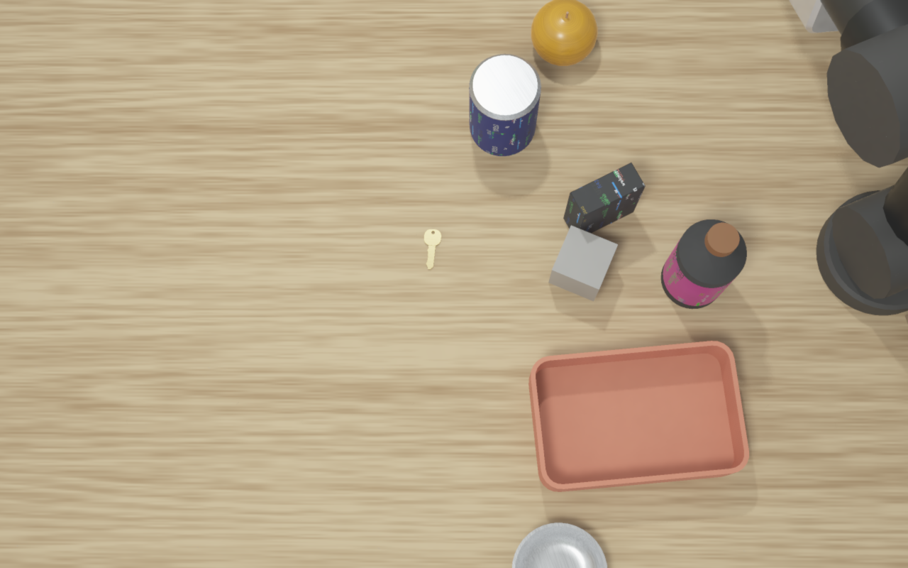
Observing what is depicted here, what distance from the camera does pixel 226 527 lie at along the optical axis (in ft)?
3.62

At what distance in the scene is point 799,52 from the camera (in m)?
1.23

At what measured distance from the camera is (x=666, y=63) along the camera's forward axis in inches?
48.24

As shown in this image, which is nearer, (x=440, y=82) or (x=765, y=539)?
(x=765, y=539)

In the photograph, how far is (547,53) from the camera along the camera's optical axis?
118.4 cm

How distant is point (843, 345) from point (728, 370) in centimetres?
13.9

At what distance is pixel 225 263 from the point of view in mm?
1175

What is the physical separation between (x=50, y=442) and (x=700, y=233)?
0.70 metres

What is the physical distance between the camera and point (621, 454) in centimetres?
111.4

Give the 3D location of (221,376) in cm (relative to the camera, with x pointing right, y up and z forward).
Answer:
(-24.7, -9.8, 114.4)

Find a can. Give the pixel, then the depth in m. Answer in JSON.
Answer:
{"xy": [504, 104], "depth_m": 1.098}

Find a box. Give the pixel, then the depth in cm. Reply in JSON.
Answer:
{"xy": [604, 199], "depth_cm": 109.5}

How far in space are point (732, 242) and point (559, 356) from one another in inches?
8.22

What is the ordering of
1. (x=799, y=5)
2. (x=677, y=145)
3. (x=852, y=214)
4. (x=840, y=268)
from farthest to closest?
(x=677, y=145)
(x=840, y=268)
(x=852, y=214)
(x=799, y=5)

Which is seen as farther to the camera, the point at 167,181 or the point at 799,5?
the point at 167,181

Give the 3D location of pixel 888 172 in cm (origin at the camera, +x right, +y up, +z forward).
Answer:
(48.0, 12.3, 118.8)

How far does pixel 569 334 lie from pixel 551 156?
0.20 meters

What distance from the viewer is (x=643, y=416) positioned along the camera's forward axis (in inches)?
44.21

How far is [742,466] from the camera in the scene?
41.95 inches
